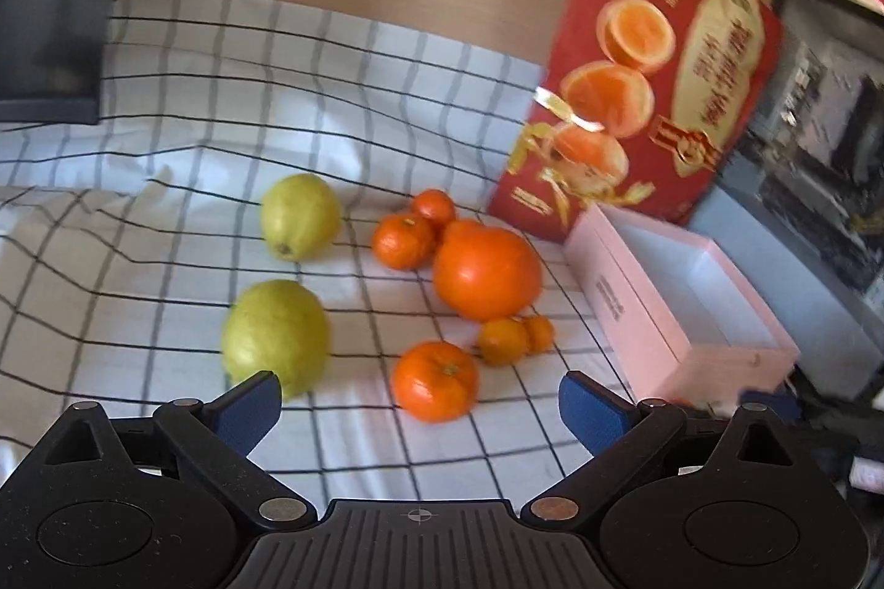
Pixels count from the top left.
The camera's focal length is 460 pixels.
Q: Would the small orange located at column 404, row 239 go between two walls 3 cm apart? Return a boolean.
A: False
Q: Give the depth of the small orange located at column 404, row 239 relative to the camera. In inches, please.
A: Roughly 13.5 in
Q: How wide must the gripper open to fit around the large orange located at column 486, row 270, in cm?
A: Roughly 7.6 cm
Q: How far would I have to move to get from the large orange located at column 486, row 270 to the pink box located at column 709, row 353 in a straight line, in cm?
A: Roughly 18.1 cm
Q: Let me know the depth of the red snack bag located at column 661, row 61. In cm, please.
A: Roughly 36.0 cm
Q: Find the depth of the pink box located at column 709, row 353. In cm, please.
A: Roughly 28.6 cm
